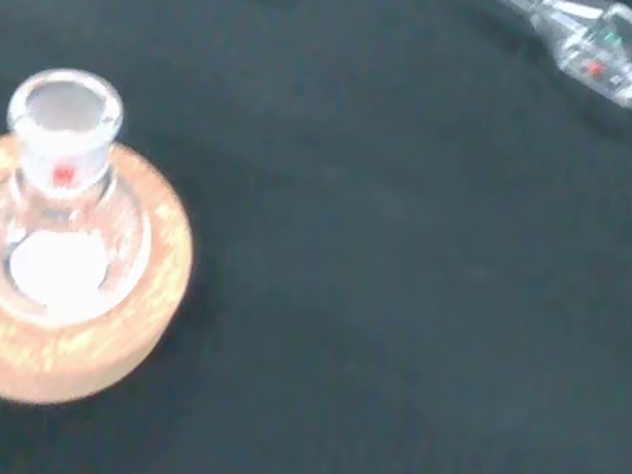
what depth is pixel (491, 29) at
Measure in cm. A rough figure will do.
45 centimetres
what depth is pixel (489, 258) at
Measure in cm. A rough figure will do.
40 centimetres
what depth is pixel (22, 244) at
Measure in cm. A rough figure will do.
31 centimetres
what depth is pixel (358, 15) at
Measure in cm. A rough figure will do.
43 centimetres
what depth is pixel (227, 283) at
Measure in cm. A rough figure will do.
36 centimetres
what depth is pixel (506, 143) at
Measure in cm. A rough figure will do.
43 centimetres
